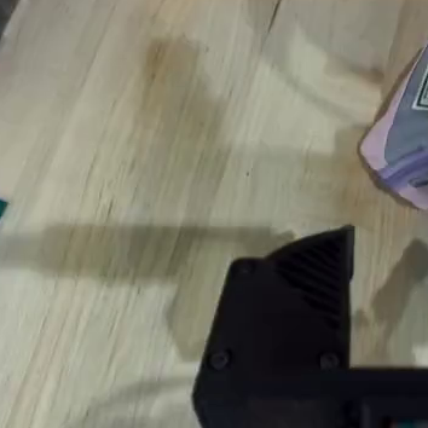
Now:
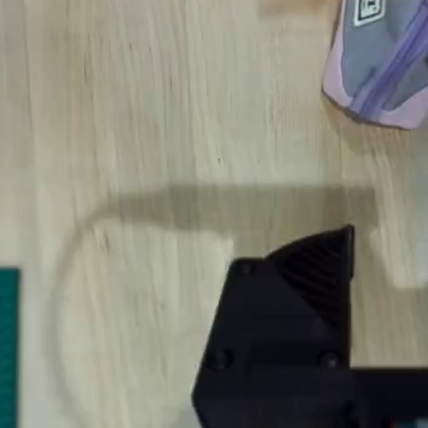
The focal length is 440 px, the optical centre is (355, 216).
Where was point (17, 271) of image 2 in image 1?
[4, 205]
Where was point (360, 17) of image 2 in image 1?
[419, 104]
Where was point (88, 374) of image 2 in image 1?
[30, 338]
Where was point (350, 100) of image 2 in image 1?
[383, 166]
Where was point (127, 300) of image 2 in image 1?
[106, 274]
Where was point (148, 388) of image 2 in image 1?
[88, 374]
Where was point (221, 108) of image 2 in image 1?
[267, 130]
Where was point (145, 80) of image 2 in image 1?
[208, 81]
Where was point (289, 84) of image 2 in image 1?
[331, 133]
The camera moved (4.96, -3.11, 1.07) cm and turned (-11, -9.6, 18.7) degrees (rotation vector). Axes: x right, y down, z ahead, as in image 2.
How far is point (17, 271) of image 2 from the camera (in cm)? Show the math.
Same point in image 1: (4, 205)
Lens distortion: small
Without the rotation = (4, 205) rotated by (11, 9.6, -18.7) degrees = (111, 217)
Disparity in x = 111 − 17 = 94 px
Pixels from centre = 111 − 355 = -244 px
Depth = (focal length × move right − pixels from centre × move ahead) ÷ disparity = (440 × 4.96 − (-244) × 1.07) ÷ 94 = (2182.4 − (-261.08)) ÷ 94 = 2443.48 ÷ 94 = 26.0 cm
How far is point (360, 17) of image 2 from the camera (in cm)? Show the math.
Same point in image 1: (419, 104)
Lens distortion: small
Without the rotation = (419, 104) rotated by (11, 9.6, -18.7) degrees = (445, -26)
Disparity in x = 445 − 360 = 85 px
Pixels from centre = 445 − 355 = 90 px
Depth = (focal length × move right − pixels from centre × move ahead) ÷ disparity = (440 × 4.96 − 90 × 1.07) ÷ 85 = (2182.4 − 96.3) ÷ 85 = 2086.1 ÷ 85 = 24.5 cm
